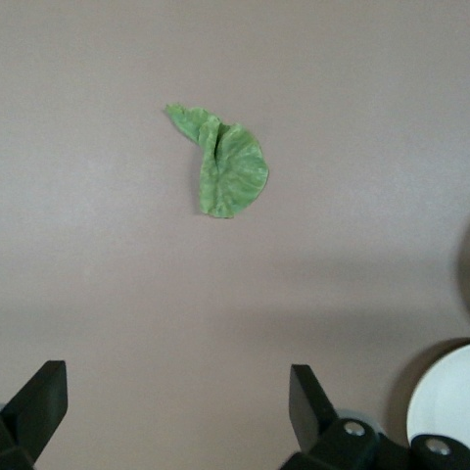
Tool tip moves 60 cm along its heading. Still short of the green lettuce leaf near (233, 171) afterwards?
no
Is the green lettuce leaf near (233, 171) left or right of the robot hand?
right
